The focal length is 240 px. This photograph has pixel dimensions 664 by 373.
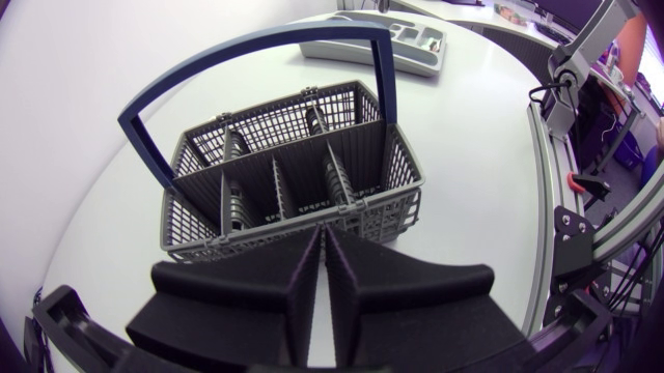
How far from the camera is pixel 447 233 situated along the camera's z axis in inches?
9.62

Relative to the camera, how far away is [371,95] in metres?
0.229

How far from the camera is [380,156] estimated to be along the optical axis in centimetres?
23.3

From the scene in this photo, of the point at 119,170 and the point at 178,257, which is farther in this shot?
the point at 119,170

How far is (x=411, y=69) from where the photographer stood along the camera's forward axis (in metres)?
0.440

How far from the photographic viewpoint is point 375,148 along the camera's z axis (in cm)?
22.4

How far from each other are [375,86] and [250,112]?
0.282 metres

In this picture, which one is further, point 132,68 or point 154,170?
point 132,68

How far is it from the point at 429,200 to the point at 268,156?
7.98 inches

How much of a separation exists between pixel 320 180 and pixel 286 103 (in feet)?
0.308

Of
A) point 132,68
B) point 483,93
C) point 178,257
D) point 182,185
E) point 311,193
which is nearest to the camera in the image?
point 178,257

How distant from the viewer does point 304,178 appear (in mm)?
231

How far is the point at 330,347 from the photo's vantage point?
18.8 centimetres

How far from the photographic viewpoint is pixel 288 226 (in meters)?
0.159

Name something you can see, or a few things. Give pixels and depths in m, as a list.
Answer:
- basket (296, 177): 0.227 m

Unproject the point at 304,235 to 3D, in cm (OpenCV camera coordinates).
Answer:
(-0.7, 2.5, 8.6)

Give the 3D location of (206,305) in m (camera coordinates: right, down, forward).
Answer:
(-0.023, 0.028, 0.038)

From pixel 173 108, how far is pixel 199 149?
1.277 ft
